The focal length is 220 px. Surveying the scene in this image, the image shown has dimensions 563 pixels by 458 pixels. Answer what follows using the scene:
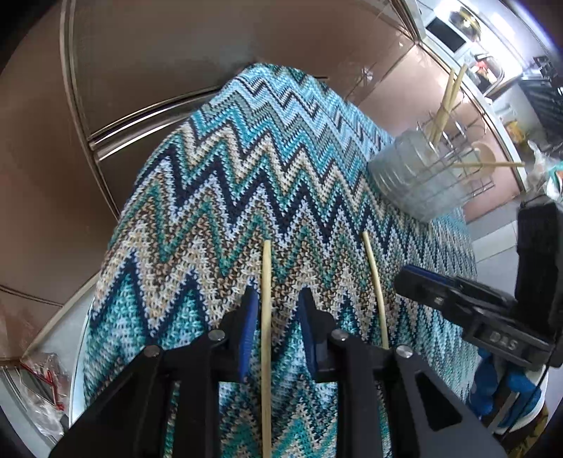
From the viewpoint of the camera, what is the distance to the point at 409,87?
703 millimetres

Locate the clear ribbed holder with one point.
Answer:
[415,176]

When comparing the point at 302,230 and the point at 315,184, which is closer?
the point at 302,230

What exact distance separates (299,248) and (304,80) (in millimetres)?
279

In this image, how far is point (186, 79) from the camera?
0.642ft

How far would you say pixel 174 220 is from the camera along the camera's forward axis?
12.7 centimetres

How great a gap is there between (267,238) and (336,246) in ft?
0.211

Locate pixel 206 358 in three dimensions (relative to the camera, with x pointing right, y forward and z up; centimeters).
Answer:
(-2.6, 6.4, -4.3)

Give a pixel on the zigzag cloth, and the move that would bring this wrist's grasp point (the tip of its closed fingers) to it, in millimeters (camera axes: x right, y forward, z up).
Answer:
(246,158), offset (-27, 44, 101)

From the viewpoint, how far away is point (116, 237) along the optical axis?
10.5 cm

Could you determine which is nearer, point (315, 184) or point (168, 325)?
point (168, 325)

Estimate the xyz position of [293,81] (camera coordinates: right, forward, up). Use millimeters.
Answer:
(22, 267, 236)

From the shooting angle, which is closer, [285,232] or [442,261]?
[285,232]

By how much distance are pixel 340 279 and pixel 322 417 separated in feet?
0.373

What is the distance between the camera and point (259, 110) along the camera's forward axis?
0.205 metres

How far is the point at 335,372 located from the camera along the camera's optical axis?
65 millimetres

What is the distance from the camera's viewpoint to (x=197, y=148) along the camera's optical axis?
155mm

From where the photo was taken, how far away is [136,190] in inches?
4.72

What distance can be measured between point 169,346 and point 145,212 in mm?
82
